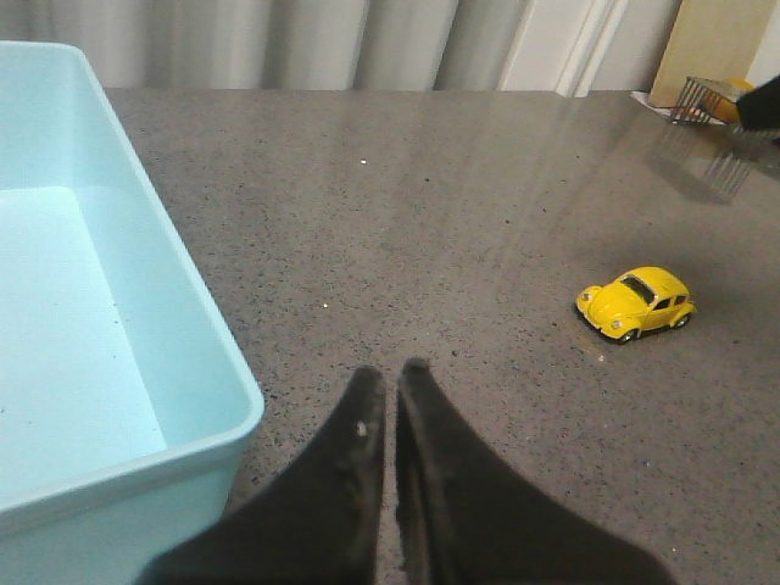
Prompt: Counting pixel columns from the left edge, does the yellow beetle come before the middle column?
Response: No.

Prompt: Which side of the yellow beetle do I nudge, right or left, so it ends up closer to the middle of the image?
Response: Right.

